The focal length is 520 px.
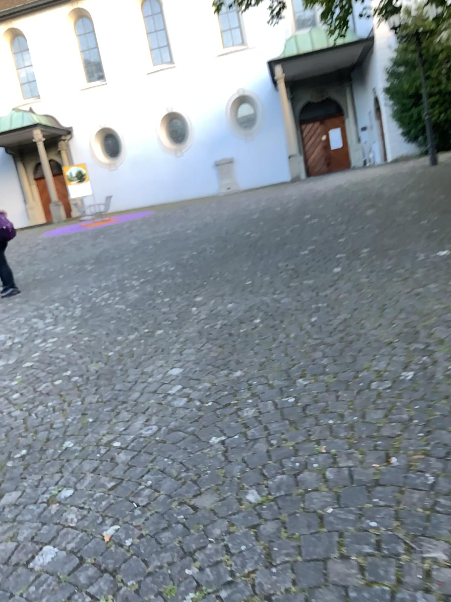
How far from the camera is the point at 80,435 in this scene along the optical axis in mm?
2754

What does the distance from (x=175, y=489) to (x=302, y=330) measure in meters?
1.70

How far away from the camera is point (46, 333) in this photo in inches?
195

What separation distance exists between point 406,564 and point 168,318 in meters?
3.22

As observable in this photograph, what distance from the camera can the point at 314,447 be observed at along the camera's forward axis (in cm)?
217

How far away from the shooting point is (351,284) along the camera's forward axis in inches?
172

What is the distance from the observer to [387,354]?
2.86 metres

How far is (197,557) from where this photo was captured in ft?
5.63

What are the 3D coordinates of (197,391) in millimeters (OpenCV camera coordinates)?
(-158, 509, 2957)

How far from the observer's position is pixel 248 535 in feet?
5.78

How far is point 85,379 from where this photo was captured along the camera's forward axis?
3528 mm

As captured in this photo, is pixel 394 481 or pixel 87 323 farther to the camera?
pixel 87 323

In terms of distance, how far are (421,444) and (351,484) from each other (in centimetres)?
34

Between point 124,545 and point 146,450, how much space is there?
2.07 feet

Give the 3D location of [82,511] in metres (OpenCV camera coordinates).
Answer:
(-0.57, 0.84, 2.11)

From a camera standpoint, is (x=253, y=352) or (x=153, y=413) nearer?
(x=153, y=413)

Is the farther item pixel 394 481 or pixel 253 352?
pixel 253 352

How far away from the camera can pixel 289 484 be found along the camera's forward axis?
197 centimetres

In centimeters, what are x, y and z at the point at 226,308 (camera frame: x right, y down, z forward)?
(1, 6, 444)

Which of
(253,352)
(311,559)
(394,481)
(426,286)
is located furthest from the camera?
(426,286)

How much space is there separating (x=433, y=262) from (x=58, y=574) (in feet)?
12.3

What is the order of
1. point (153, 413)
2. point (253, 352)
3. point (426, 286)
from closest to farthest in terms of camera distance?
point (153, 413) < point (253, 352) < point (426, 286)

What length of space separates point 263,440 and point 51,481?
3.21 ft
